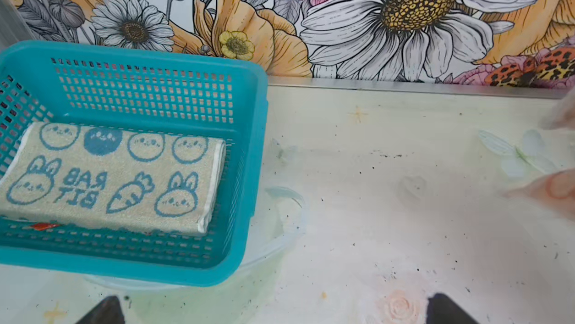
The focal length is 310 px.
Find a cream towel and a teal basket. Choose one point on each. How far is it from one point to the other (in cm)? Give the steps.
Cream towel: at (114, 179), depth ≈ 38.2 cm
Teal basket: at (52, 55), depth ≈ 41.6 cm
Difference in the image plane ≈ 18.2 cm
Depth difference = 41.6 - 38.2 = 3.4 cm
Straight-line distance = √(difference in the image plane² + depth difference²) = √(18.2² + 3.4²) = 18.5 cm
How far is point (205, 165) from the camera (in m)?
0.39
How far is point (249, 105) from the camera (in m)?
0.42
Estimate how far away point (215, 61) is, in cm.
40.7
